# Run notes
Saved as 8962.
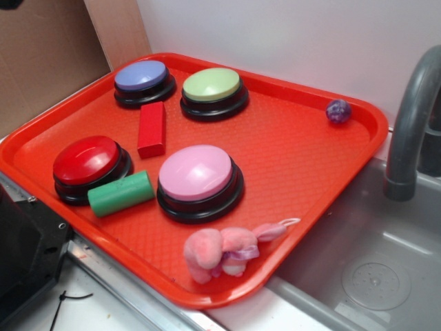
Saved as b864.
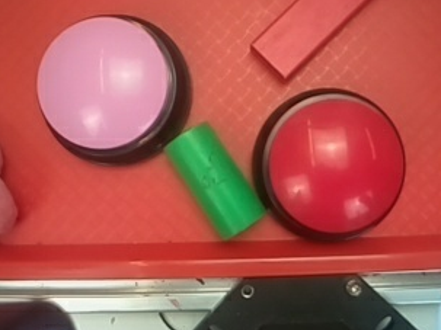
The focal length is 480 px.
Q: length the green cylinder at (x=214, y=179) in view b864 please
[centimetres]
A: 6.2 centimetres
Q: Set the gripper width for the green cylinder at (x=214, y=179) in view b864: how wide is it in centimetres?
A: 2.9 centimetres
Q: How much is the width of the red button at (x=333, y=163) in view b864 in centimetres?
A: 8.3 centimetres
